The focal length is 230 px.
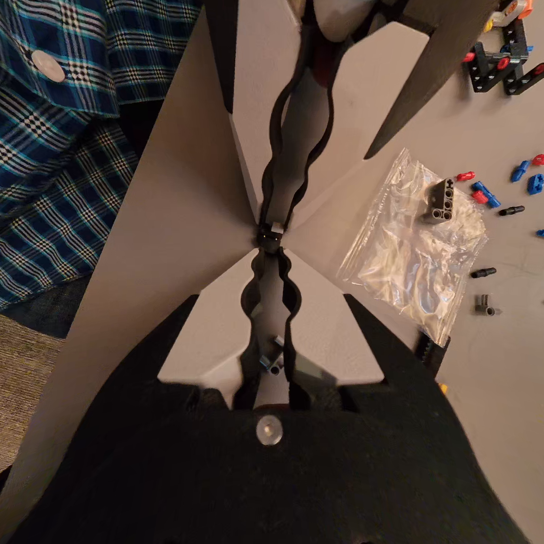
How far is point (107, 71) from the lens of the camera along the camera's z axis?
120 mm

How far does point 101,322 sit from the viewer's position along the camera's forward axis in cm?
14.4

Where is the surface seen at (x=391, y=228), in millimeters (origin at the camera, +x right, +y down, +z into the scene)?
(86, -31, 165)

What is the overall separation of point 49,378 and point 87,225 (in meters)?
0.106

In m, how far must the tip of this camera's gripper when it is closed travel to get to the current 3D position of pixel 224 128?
0.091

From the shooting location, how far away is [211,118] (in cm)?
15.8

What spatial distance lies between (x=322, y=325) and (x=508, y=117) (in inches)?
9.48

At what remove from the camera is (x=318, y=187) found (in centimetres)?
11.7

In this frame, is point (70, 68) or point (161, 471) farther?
point (70, 68)

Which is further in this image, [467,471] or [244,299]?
[244,299]

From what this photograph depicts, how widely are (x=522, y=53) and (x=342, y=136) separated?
0.675 ft

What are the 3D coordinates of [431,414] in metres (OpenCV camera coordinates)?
(0.039, 0.035, 0.056)

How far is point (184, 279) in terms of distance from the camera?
150 millimetres

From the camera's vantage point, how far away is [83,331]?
142 millimetres

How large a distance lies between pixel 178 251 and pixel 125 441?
0.116 meters

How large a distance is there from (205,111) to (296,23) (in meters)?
0.098

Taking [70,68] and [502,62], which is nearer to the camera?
[70,68]

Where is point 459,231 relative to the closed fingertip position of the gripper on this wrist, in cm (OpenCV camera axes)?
(13.8, -1.5, 1.6)

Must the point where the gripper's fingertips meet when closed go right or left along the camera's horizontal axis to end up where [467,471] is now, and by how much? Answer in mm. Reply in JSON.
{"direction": "right", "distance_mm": 40}

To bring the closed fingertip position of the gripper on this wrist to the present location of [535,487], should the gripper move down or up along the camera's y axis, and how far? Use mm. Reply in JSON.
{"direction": "down", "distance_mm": 170}

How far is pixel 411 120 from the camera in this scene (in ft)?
0.564

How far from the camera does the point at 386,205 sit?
0.166 meters

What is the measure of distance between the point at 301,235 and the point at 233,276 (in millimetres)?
72

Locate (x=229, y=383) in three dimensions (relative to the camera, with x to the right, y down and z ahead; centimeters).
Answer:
(-1.3, 3.4, 6.9)

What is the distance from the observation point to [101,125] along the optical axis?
0.173 metres

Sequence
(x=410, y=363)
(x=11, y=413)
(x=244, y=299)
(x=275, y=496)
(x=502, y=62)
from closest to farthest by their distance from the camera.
1. (x=275, y=496)
2. (x=410, y=363)
3. (x=244, y=299)
4. (x=502, y=62)
5. (x=11, y=413)

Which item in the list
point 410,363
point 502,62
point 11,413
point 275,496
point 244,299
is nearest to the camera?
point 275,496
